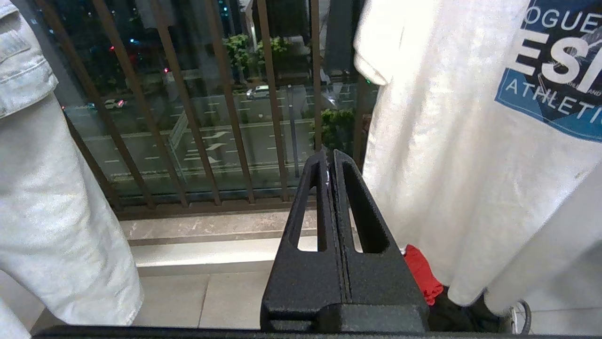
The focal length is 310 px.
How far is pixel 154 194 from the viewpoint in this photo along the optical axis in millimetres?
1192

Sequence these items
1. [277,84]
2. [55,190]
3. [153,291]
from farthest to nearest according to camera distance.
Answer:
[153,291]
[277,84]
[55,190]

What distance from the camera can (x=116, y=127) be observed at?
3.270 feet

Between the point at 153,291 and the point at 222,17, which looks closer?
the point at 222,17

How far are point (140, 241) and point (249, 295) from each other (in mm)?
473

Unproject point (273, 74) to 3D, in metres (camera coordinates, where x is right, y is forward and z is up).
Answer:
(-0.080, 0.892, 0.291)

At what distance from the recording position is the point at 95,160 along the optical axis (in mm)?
1091

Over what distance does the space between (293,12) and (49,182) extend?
2.177ft

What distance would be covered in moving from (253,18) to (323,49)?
205mm

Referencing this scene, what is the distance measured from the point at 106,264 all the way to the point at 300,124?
0.66 metres

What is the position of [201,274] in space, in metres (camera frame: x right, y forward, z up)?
(-0.426, 1.310, -0.431)

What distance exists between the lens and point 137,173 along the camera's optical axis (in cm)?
111.8

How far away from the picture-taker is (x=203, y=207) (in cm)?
119.1

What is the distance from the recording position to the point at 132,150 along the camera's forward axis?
1.06m

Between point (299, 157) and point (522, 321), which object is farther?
point (299, 157)

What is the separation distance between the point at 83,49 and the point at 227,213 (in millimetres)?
689

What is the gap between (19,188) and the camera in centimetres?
53.7

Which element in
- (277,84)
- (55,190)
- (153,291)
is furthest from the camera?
(153,291)

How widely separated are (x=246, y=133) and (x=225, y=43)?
11.48 inches

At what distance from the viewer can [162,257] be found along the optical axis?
1.26 meters

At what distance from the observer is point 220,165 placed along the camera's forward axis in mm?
1112

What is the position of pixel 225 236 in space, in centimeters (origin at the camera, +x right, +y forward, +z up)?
(-28.5, 114.6, -23.3)

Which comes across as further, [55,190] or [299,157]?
[299,157]
